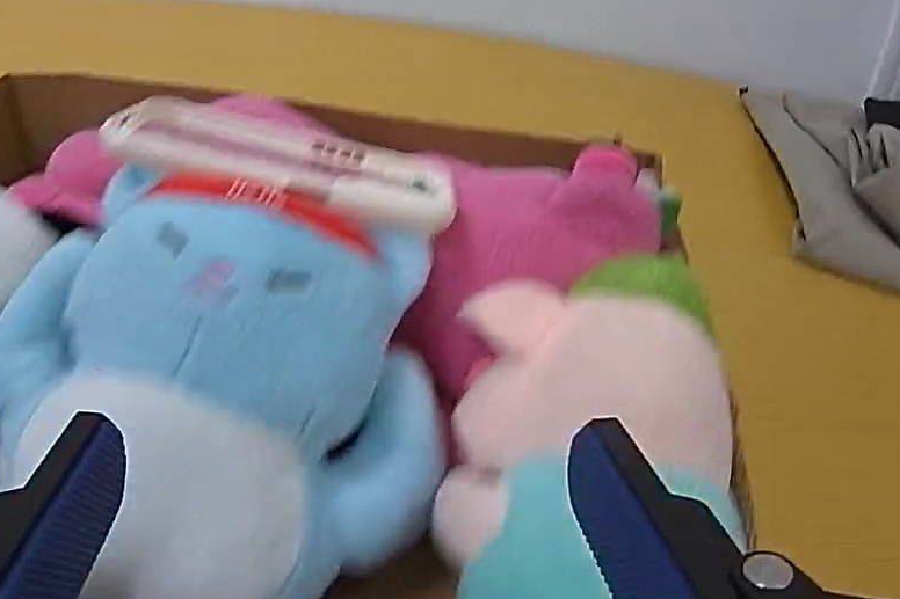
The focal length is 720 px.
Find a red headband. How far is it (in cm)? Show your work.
Pixel: (195, 187)
Endpoints: (167, 177), (369, 234)
Size in the image = √((369 - 167)² + (234 - 177)²) = 210 px
True size ≈ 8.1 cm
Depth = focal length · true size / size in the image = 720 · 8.1 / 210 = 27.8 cm
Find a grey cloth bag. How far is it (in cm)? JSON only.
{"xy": [897, 213], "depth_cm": 47.3}
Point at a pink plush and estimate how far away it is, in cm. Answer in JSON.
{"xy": [574, 359], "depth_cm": 22.8}
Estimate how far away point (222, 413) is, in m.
0.214
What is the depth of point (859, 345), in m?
0.409
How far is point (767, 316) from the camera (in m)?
0.431
